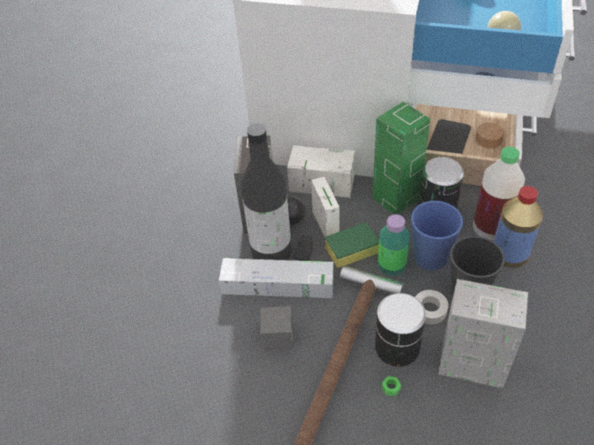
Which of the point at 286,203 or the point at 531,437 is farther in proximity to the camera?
the point at 286,203

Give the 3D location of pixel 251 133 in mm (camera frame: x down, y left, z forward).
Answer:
(-138, 70, 1032)

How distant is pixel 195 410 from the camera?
3.468 ft

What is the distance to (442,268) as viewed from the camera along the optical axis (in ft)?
3.991

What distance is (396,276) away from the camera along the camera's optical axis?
1211 mm

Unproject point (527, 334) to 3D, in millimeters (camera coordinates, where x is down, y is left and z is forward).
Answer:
(187, -385, 1119)

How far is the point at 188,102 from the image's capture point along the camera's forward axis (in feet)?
5.156

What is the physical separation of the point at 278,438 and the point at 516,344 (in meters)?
0.380

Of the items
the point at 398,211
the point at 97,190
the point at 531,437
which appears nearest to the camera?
the point at 531,437

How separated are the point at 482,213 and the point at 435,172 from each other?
0.370ft

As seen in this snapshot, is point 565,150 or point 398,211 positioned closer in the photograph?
point 398,211

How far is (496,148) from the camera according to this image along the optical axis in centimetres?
140.6

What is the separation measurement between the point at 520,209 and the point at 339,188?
14.15 inches

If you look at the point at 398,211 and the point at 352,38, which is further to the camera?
the point at 398,211

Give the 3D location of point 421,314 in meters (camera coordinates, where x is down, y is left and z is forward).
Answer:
(0.140, -0.190, 1.025)

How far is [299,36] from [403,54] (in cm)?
18.3

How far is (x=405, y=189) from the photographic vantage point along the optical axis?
126.9 centimetres

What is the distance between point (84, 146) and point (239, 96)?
0.372m

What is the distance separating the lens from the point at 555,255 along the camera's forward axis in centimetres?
122.4

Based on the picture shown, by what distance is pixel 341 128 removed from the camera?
4.271 feet

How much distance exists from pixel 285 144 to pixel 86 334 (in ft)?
1.753

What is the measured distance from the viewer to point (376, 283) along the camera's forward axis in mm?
1173

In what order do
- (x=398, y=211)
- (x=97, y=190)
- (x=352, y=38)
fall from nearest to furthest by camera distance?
1. (x=352, y=38)
2. (x=398, y=211)
3. (x=97, y=190)
